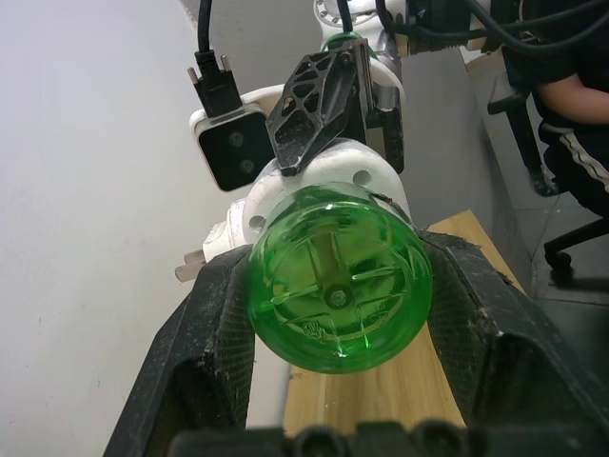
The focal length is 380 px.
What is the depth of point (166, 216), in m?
0.410
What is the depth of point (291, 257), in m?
0.089
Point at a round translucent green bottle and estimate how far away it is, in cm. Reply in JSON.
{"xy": [339, 273], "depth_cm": 9.0}
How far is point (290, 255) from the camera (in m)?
0.089
